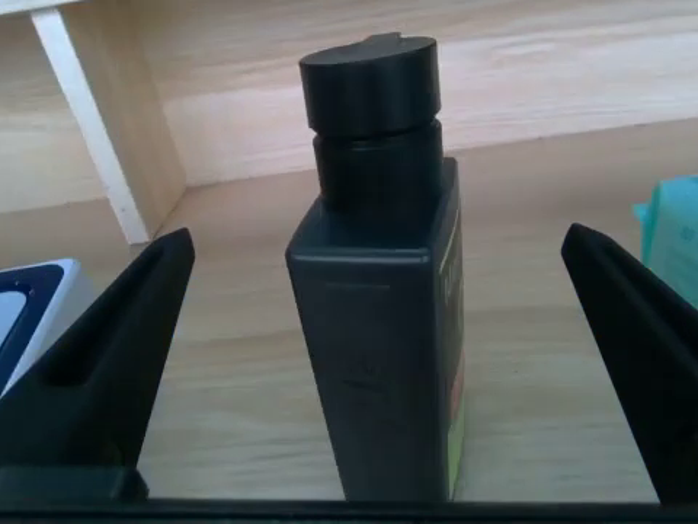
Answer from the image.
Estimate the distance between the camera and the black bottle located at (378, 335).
4.3 in
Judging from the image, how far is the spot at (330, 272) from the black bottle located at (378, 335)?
0.7 in
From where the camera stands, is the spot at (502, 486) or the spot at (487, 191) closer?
the spot at (502, 486)
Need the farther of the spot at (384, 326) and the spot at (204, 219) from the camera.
the spot at (204, 219)
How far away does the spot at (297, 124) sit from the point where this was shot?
16.2 in
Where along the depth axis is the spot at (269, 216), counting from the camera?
14.3 in
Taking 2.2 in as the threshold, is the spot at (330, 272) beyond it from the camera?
yep
